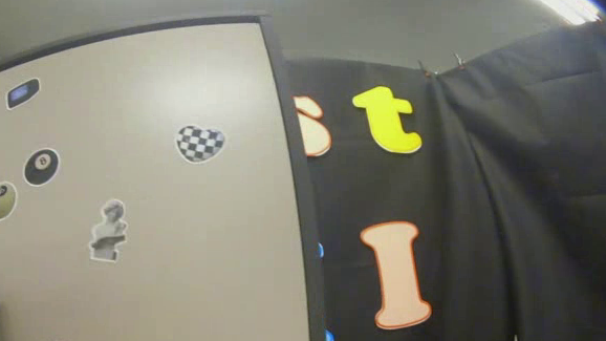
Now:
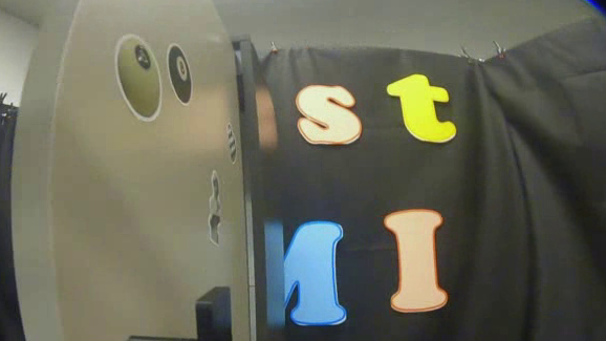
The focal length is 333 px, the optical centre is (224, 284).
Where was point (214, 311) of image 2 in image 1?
moved
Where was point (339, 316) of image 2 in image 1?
hidden
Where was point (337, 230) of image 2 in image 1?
hidden
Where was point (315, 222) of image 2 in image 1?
hidden
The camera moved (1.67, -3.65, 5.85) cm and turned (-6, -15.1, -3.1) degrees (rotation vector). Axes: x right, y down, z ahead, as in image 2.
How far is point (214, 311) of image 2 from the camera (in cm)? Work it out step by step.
Same point in image 1: it moved, so can't triangulate
Estimated depth ≈ 10.7 cm
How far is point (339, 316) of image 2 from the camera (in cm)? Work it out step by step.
Same point in image 1: hidden, so can't triangulate
Estimated depth ≈ 87.3 cm
